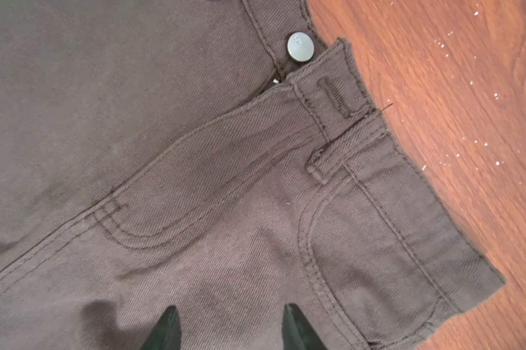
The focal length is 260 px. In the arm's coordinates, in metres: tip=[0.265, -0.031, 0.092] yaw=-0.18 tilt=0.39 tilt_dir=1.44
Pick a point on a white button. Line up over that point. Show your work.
White button: pixel (301, 49)
Spot straight below the gripper: (241, 254)
Offset right in the image ≈ 0.036 m
Offset up in the image ≈ 0.117 m
Image right, in the arm's axes = (cos(yaw), sin(yaw)) = (cos(-0.18), sin(-0.18)) = (0.984, -0.179)
Image up, in the arm's axes = (-sin(yaw), cos(yaw)) = (0.179, 0.984)
Move = offset right × image right + offset up × image up = 0.036 × (0.984, -0.179) + 0.117 × (0.179, 0.984) = (0.056, 0.109) m
New position = tip + move = (0.265, -0.031) + (0.056, 0.109) = (0.321, 0.078) m
Length of the move = √(0.056² + 0.109²) = 0.123 m
Lined up to begin with (within 0.02 m)? 0.123 ≥ 0.02, so no
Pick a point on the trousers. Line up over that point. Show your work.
Trousers: pixel (125, 165)
Spot straight below the gripper: (241, 254)
Offset right in the image ≈ -0.071 m
Offset up in the image ≈ 0.052 m
Image right, in the arm's axes = (cos(yaw), sin(yaw)) = (cos(-0.18), sin(-0.18)) = (0.984, -0.179)
Image up, in the arm's axes = (-sin(yaw), cos(yaw)) = (0.179, 0.984)
Move = offset right × image right + offset up × image up = -0.071 × (0.984, -0.179) + 0.052 × (0.179, 0.984) = (-0.061, 0.064) m
New position = tip + move = (0.265, -0.031) + (-0.061, 0.064) = (0.204, 0.033) m
Length of the move = √((-0.061)² + 0.064²) = 0.088 m
Lined up to begin with (within 0.02 m)? 0.088 ≥ 0.02, so no
